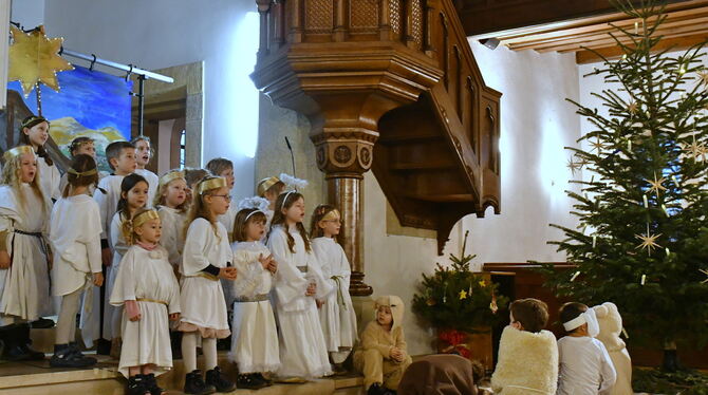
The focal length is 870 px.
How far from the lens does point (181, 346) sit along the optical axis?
21.2 feet

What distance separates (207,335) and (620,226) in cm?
367

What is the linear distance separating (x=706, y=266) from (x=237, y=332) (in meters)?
3.81

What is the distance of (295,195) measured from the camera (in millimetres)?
7102

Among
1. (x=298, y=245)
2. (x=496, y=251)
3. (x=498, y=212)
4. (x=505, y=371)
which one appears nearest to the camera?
(x=505, y=371)

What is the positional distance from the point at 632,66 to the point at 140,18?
243 inches

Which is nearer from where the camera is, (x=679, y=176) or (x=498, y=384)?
(x=498, y=384)

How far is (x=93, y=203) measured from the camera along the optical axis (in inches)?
233

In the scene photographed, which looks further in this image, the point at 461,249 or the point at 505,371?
the point at 461,249

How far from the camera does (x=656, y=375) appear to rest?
7.37 metres

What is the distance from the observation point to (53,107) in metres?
9.97

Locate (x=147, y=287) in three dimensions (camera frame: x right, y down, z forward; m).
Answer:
(-1.35, 0.59, 5.67)

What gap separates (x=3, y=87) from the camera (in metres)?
2.57

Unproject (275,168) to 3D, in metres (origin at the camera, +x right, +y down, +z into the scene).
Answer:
(-0.83, -0.31, 9.12)

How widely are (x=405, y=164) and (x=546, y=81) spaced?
5.95 m

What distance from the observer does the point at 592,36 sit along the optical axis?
12562mm

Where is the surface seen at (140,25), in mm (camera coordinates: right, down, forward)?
(-2688, -2157, 10906)

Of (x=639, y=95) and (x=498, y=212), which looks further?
(x=498, y=212)

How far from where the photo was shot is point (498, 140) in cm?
963

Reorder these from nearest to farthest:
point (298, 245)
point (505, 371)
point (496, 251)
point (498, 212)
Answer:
1. point (505, 371)
2. point (298, 245)
3. point (498, 212)
4. point (496, 251)

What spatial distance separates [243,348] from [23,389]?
167 cm

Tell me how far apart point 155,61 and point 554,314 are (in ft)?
18.7

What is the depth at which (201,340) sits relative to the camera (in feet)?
20.8
